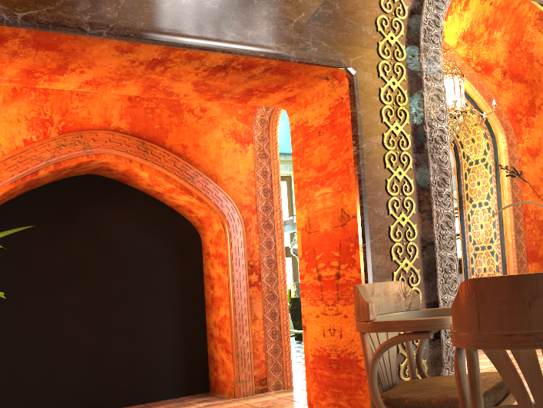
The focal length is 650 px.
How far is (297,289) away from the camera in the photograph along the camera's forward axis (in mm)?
13658

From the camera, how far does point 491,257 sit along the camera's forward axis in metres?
9.61

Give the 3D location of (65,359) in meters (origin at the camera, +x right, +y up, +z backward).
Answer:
(-2.11, -1.68, -7.68)

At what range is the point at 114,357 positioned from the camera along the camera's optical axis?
785 cm

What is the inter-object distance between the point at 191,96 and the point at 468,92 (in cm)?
528

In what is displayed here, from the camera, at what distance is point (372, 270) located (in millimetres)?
4655

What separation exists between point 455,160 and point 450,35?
84.6 inches

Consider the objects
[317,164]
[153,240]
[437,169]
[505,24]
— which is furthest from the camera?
[505,24]

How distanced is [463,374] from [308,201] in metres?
3.57

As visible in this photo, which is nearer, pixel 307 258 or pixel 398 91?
pixel 398 91

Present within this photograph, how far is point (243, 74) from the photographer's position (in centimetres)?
490

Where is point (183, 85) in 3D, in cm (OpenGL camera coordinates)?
(-62, 86, -513)

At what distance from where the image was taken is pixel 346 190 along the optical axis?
488 centimetres

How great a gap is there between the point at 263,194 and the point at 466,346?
606 cm

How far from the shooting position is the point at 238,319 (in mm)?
7555

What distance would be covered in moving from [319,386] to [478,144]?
5.87 m

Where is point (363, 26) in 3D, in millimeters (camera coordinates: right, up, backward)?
(655, 1313, -4902)

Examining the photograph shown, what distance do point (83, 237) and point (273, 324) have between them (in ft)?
7.50

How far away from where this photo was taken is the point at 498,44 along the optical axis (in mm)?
9552

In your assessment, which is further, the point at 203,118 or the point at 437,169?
the point at 203,118

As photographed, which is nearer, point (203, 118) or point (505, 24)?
point (203, 118)

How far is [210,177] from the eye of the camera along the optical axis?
7.70 metres

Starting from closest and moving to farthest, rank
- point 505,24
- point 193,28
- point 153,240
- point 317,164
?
point 193,28
point 317,164
point 153,240
point 505,24
